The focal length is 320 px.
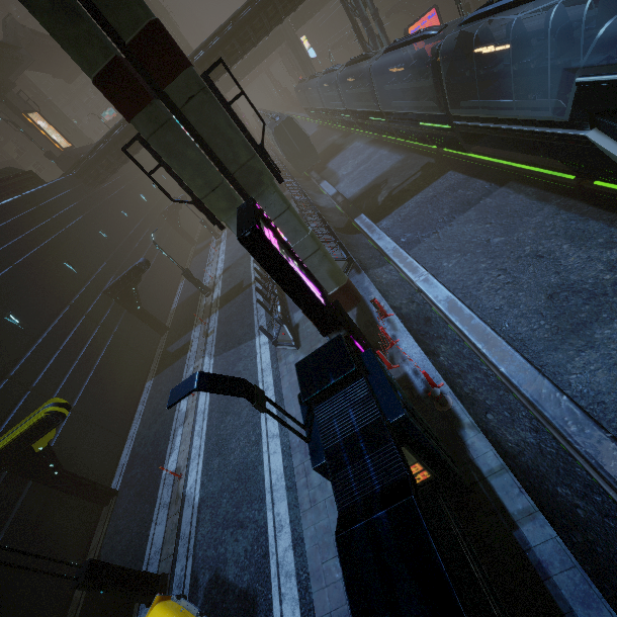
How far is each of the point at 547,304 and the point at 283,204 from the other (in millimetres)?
8497

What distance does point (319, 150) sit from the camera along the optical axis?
38.5m

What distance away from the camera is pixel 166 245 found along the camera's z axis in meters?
33.3

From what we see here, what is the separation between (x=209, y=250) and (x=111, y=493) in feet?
76.6

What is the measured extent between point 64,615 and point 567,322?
729 inches

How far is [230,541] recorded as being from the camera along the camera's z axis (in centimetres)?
927

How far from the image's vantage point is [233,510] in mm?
9922

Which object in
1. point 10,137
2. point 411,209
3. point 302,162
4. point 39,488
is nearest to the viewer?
point 39,488

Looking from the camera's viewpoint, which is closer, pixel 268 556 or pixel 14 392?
pixel 268 556

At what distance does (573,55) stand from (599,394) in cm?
980

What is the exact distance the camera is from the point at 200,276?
28424 mm

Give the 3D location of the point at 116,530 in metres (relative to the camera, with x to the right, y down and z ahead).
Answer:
(-7.29, 8.43, 12.50)

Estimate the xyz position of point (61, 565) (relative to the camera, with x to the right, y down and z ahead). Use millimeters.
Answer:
(-8898, 9252, 11860)

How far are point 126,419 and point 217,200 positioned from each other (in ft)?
46.1

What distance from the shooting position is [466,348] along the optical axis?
10.0m

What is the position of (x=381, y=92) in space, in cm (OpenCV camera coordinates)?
(468, -1380, 2040)

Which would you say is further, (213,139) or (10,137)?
(10,137)

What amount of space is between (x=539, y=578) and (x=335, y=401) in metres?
4.38

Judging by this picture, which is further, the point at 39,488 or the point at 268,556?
the point at 39,488

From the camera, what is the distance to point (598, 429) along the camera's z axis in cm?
643

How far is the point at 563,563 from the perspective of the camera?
5.32 meters

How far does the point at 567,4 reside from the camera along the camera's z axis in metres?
20.6

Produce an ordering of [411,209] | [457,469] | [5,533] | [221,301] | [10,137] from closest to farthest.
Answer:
[457,469], [5,533], [411,209], [221,301], [10,137]
